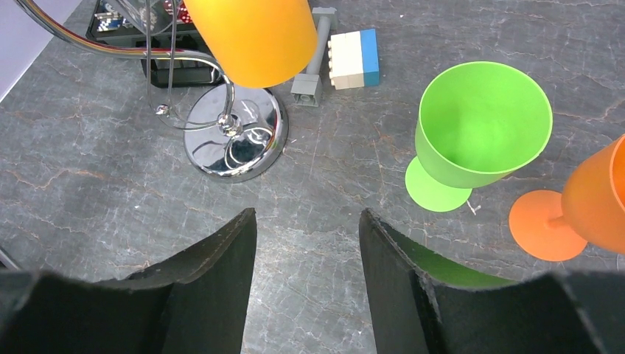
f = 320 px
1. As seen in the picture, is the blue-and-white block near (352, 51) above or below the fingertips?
above
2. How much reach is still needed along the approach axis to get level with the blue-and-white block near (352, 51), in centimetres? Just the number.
29.6
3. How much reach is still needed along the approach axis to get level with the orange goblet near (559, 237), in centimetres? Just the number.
7.6
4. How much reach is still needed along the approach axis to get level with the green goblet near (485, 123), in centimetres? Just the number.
12.7
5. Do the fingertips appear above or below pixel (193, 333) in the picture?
above
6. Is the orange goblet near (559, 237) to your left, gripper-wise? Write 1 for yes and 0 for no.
0
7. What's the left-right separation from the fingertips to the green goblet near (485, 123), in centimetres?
15.2 right
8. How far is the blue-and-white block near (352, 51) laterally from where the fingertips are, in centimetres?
5.4 right
